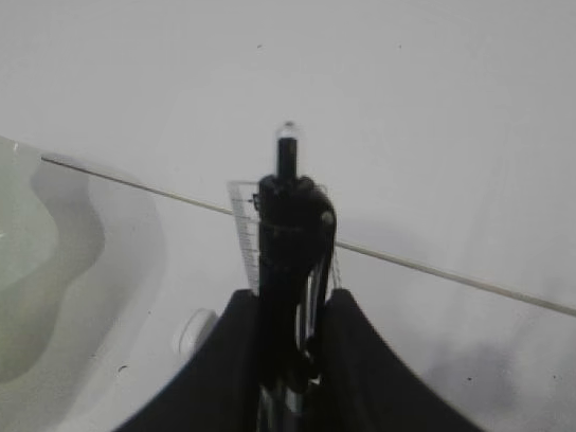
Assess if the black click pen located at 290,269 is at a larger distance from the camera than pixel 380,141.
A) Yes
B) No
B
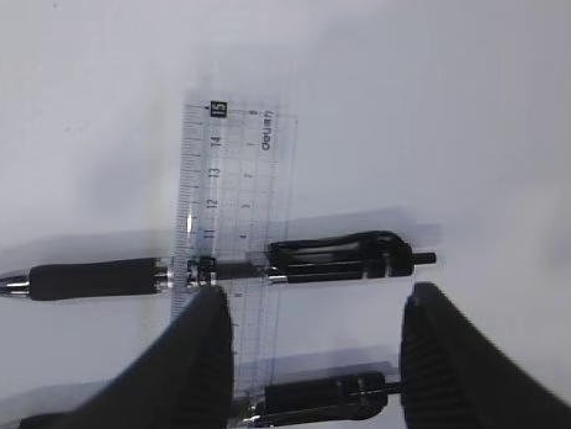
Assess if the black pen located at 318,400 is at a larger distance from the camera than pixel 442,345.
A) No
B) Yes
B
